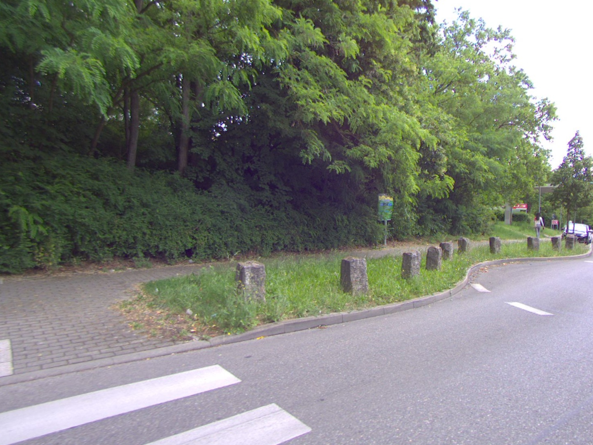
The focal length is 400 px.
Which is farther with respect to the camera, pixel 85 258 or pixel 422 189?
pixel 422 189

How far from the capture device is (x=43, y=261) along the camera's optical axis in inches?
286

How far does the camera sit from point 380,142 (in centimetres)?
906

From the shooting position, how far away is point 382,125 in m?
8.80

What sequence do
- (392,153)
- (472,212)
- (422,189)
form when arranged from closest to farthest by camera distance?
1. (392,153)
2. (422,189)
3. (472,212)

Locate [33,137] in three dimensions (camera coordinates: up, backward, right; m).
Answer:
(1.65, -8.30, -5.30)

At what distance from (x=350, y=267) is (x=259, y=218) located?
4.69 metres

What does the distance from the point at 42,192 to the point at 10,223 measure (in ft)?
2.67

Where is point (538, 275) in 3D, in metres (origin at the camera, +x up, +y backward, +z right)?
(-1.32, -10.24, 6.33)

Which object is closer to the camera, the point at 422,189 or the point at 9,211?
the point at 9,211

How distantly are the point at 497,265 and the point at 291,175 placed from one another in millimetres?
6871

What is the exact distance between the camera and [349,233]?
44.8 ft

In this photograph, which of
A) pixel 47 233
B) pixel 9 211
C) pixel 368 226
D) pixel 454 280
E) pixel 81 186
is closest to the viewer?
pixel 9 211

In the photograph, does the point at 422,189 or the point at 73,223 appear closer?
the point at 73,223

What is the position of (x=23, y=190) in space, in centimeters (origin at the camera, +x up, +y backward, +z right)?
(53, -711, -471)

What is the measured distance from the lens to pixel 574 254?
15.7 metres

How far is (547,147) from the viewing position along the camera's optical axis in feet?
166

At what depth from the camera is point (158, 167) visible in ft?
41.4

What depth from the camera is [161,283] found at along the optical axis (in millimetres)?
6581

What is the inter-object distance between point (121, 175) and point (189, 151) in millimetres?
3545

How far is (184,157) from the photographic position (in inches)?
453

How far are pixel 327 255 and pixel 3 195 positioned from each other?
654cm

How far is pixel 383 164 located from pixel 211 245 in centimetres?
521
